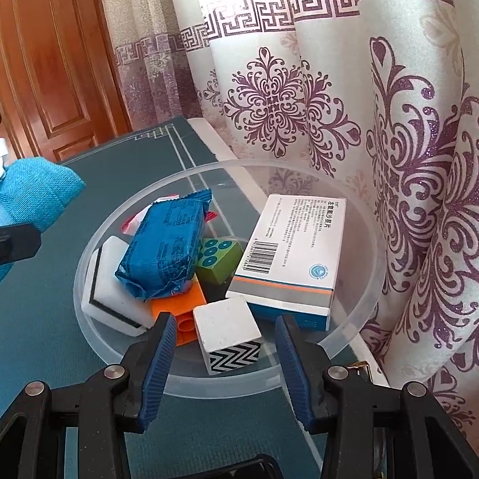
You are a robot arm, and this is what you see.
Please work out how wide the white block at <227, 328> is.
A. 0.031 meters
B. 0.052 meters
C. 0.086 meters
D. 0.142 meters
A
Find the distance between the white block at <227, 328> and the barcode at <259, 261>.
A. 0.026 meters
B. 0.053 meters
B
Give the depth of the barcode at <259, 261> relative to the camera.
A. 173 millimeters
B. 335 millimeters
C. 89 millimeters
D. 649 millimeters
A
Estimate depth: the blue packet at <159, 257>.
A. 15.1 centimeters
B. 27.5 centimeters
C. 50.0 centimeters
A
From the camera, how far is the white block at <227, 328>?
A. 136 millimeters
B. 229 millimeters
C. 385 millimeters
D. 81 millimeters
A
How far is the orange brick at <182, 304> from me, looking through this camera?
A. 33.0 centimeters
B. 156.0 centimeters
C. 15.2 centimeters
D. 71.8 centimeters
C
